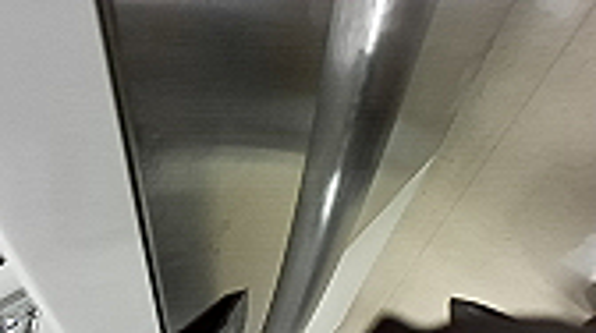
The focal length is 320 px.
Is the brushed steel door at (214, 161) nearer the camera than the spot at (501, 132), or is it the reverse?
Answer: brushed steel door at (214, 161)
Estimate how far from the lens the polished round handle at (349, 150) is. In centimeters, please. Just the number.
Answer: 13.2
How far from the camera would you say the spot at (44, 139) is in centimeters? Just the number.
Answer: 7.8
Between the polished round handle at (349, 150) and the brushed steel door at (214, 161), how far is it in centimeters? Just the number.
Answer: 5.6
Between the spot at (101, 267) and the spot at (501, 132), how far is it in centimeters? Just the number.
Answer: 85.3
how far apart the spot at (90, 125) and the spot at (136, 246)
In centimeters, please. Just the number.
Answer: 5.2
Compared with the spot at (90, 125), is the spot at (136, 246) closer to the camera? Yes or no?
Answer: no
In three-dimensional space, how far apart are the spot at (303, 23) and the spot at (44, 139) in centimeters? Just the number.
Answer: 9.5
